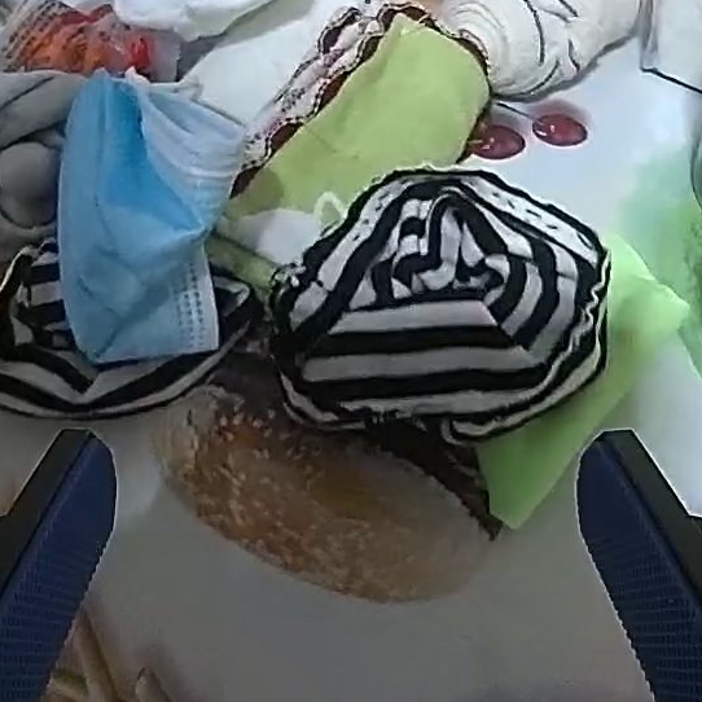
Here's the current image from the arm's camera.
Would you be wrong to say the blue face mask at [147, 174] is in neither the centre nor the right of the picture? no
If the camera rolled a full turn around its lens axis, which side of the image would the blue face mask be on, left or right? left
